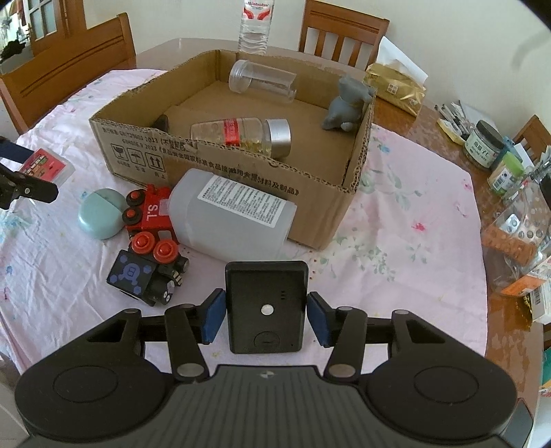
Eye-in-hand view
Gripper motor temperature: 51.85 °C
Checking: how far is the teal round case at (102, 212) from my camera right now?
7.8 inches
Could you check which is nearer to the camera, the point at (348, 105) or the gold packet at (396, 90)?
the point at (348, 105)
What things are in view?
Open box, cylinders, blocks, table, chairs, gripper
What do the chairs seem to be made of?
Wood
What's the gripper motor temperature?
The gripper motor is at 51.85 °C.
The black toy at (145, 272) closer than 9 inches to the lens? Reply YES or NO.
YES
How far into the scene is the silver-capped bottle at (241, 136), counting from the camera?
8.5 inches
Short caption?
Gripper at a cluttered table
